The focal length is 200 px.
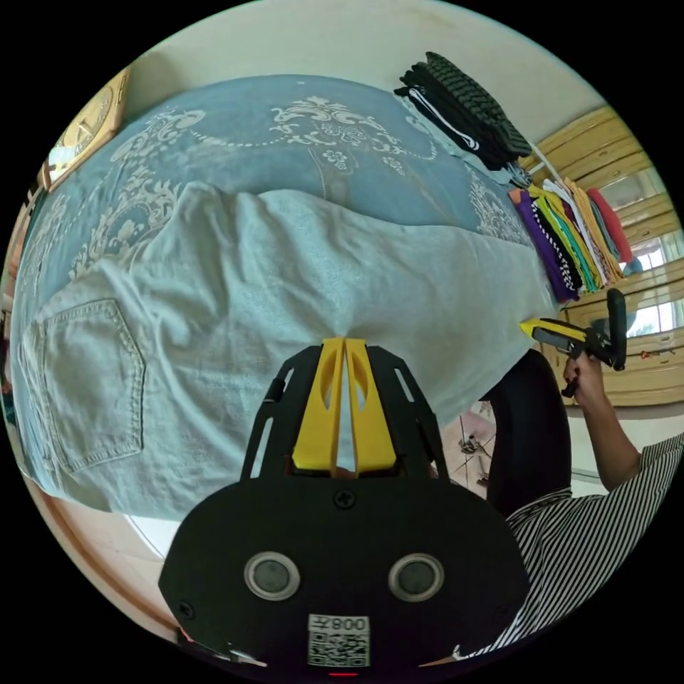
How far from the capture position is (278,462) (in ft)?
0.197

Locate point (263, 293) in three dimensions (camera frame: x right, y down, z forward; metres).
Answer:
(-0.072, -0.049, 0.170)

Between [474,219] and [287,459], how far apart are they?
19.33 inches

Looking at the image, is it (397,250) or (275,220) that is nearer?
(275,220)

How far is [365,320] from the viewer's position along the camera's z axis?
19.8 cm

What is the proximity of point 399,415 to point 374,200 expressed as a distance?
29.0 cm

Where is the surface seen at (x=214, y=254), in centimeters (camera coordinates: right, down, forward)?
(-12.1, -8.8, 15.3)

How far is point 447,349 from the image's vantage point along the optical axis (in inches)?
9.06

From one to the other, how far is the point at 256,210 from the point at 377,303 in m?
0.161

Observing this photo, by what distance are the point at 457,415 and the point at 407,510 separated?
0.758 feet

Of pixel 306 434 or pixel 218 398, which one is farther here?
pixel 218 398

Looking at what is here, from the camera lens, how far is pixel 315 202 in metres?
0.180

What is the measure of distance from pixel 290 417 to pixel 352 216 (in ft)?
0.739

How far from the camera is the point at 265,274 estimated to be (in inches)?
6.68

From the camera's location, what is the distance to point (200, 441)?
0.138 m

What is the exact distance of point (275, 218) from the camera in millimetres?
170

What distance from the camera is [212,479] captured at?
13.6 cm

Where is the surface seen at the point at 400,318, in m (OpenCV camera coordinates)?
(0.061, -0.031, 0.211)

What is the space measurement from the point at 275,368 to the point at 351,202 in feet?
0.762

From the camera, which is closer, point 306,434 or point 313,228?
point 306,434

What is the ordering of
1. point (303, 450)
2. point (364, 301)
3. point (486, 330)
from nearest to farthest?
point (303, 450) → point (364, 301) → point (486, 330)

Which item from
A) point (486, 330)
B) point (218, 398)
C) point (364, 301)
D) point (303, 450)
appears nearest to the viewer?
point (303, 450)

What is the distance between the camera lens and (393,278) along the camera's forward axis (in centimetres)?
21.3
